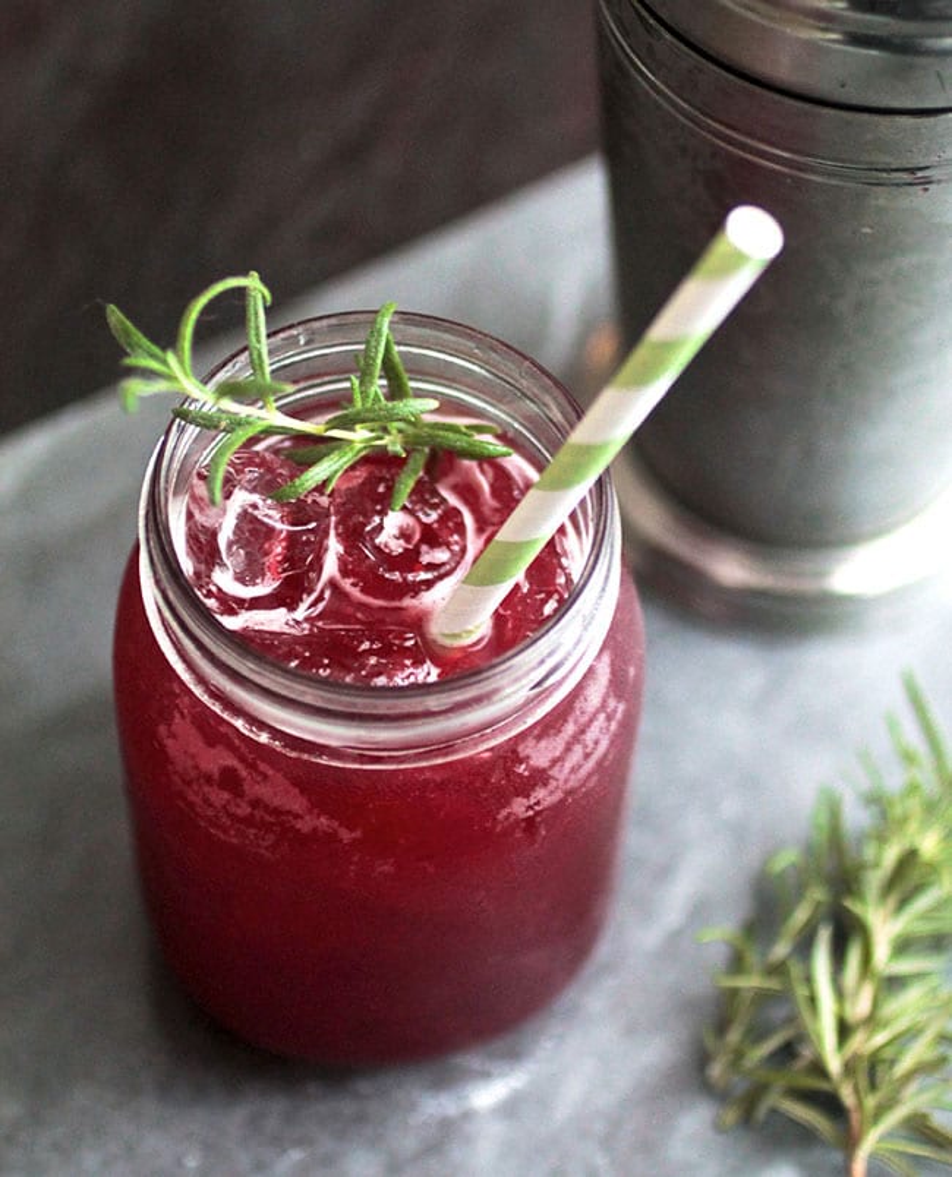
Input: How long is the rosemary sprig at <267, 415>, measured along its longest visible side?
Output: 0.062 meters
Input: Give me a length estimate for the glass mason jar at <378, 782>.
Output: 0.117 meters
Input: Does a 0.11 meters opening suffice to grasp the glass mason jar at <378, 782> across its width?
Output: yes
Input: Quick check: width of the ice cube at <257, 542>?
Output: 0.028 meters
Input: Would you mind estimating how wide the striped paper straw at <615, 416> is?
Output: 0.006 meters
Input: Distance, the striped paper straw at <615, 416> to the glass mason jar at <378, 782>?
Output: 0.074 meters
